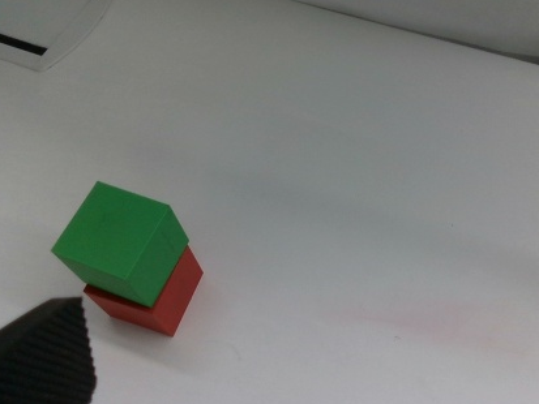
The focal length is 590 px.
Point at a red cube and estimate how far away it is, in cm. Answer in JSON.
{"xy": [158, 318], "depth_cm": 38.2}
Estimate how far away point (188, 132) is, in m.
0.505
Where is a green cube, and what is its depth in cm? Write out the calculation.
Location: (124, 240)
Endpoints: (75, 215), (172, 269)
Size in the image = sqrt((172 - 75)**2 + (269 - 215)**2) = 111 px
Real size ~ 6.7 cm
Depth = focal length * real size / size in the image = 590 * 6.7 / 111 = 35.6 cm
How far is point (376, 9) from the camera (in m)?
0.564
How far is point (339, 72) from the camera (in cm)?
53.2
